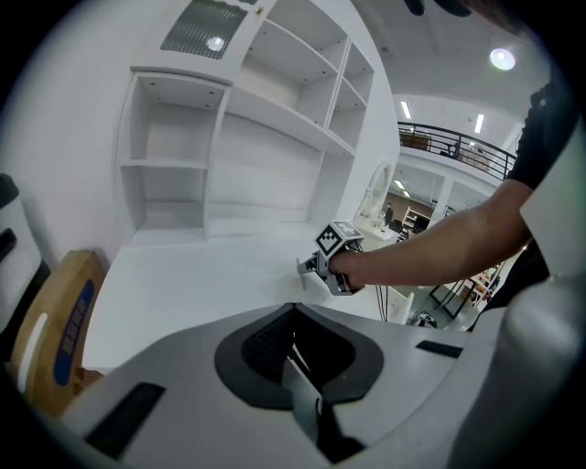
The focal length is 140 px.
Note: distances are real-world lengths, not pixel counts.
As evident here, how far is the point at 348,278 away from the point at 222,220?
603 millimetres

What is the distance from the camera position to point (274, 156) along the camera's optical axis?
68.8 cm

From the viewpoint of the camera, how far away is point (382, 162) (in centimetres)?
144.9

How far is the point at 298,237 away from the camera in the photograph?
2.315ft

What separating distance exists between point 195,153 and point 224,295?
1.871 ft

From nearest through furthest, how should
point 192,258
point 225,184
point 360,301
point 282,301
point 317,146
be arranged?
point 282,301 < point 192,258 < point 360,301 < point 225,184 < point 317,146

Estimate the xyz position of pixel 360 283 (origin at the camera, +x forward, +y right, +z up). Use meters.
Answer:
(0.261, 0.141, -0.099)

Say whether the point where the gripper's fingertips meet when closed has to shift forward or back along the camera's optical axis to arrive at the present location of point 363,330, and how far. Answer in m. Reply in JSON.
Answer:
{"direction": "back", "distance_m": 0.051}

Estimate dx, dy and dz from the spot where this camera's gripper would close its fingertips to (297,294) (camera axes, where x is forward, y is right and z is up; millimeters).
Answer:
(235, 6, -101)

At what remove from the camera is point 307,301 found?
32.7 cm

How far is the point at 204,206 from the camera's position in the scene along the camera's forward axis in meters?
0.397

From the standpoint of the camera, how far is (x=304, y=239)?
703 millimetres

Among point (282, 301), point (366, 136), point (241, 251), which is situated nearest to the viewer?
point (282, 301)

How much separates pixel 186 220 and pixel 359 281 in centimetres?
68.3

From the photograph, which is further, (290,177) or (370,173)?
(370,173)

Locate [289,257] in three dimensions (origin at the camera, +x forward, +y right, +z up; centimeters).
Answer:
(50.1, -0.7, -8.2)

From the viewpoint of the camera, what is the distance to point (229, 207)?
0.662 m

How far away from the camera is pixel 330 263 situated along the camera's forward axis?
295 millimetres

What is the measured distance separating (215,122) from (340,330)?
1.671ft

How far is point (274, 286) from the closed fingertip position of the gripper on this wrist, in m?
0.260

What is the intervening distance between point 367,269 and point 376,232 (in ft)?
4.815

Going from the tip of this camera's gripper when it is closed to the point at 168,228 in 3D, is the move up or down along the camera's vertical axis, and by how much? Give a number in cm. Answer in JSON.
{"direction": "up", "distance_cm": 8.0}

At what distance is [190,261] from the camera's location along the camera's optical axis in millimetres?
334

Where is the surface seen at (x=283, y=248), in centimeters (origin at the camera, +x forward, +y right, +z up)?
(55.3, -3.4, -5.3)

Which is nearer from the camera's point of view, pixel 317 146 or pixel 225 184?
pixel 225 184

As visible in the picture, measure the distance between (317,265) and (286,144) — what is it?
27.27 inches

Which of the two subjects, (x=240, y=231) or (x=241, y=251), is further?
(x=240, y=231)
